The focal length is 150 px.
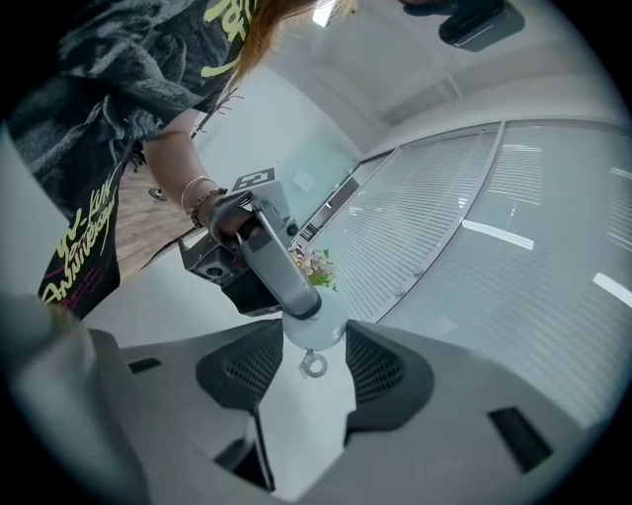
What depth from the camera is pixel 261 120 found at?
1.780 metres

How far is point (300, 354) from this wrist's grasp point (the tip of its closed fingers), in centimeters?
27.8

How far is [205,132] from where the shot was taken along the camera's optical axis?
1640 mm

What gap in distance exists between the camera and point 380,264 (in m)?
0.640

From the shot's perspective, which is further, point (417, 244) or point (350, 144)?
point (350, 144)

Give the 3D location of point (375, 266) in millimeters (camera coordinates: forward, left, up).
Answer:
(656, -278, -74)

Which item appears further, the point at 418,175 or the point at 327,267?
the point at 418,175

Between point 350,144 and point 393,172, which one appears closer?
point 393,172

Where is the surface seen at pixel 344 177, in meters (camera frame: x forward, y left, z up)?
(2.192, -0.454, 1.177)

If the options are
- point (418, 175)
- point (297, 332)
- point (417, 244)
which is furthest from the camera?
point (418, 175)

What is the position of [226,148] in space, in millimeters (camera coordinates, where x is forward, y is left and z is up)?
(1800, 1358, 1570)

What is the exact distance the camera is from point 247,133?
5.916ft

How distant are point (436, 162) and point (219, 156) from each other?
265.0cm

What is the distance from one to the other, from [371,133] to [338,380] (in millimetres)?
3059

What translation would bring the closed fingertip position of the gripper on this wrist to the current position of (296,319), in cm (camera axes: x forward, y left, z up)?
(-0.3, 0.7, 0.2)

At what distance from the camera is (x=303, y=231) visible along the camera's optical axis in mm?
2363

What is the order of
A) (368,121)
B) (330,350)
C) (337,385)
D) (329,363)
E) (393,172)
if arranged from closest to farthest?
(337,385) → (329,363) → (330,350) → (393,172) → (368,121)

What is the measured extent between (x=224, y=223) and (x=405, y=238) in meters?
0.698

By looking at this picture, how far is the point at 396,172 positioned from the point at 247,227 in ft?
4.337

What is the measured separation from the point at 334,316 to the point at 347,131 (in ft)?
9.165

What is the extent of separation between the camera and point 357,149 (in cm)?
210.1

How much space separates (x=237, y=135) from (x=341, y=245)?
2.338m

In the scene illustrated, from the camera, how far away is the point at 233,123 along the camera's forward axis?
1706mm

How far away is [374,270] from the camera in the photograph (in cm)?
64.6

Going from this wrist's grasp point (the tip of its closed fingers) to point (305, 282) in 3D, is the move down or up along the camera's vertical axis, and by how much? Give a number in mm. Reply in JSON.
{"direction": "up", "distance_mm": 31}

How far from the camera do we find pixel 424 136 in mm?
1001

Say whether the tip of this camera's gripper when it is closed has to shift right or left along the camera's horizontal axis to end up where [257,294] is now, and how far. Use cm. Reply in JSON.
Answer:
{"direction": "left", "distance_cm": 5.9}
